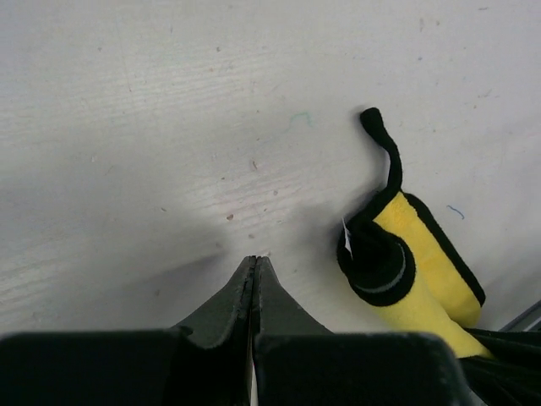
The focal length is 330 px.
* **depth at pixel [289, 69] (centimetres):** 17.0
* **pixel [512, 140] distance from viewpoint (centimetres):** 26.8
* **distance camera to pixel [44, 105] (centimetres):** 12.6
